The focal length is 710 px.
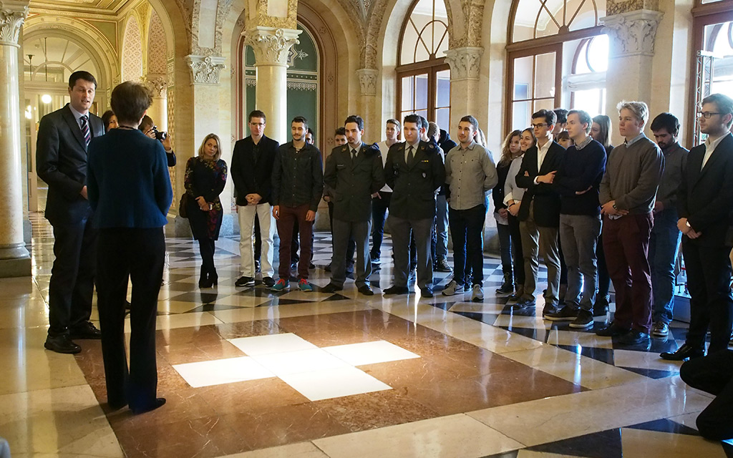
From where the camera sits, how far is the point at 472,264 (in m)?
6.48

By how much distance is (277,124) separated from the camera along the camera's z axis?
8.53 metres

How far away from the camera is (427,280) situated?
21.3ft

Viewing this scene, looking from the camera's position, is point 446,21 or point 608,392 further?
point 446,21

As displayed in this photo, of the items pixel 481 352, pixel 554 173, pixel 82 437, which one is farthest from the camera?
pixel 554 173

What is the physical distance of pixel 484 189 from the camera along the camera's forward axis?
641cm

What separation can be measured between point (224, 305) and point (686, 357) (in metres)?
3.52

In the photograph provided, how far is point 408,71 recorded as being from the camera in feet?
38.8

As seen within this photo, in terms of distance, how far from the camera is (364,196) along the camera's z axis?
6.48m

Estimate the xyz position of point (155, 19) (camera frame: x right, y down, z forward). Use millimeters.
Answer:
(-4029, -4002, 13625)

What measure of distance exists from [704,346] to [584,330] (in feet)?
3.13

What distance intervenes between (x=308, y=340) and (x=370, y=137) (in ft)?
25.7

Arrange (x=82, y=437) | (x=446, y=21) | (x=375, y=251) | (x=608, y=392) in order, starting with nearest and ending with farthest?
(x=82, y=437) < (x=608, y=392) < (x=375, y=251) < (x=446, y=21)

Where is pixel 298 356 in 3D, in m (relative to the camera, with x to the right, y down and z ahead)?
(-0.43, 0.80, 4.47)

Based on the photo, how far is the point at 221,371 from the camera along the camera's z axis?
4.14 metres

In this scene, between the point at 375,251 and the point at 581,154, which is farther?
the point at 375,251

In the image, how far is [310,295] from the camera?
21.0 ft

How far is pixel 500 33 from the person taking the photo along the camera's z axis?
977 cm

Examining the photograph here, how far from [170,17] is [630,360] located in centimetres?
943

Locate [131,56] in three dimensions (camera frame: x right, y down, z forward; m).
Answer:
(-5.19, -3.81, 15.73)

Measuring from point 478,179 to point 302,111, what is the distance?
6.69 metres

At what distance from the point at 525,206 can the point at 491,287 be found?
53.3 inches

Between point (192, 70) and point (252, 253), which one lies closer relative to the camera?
point (252, 253)
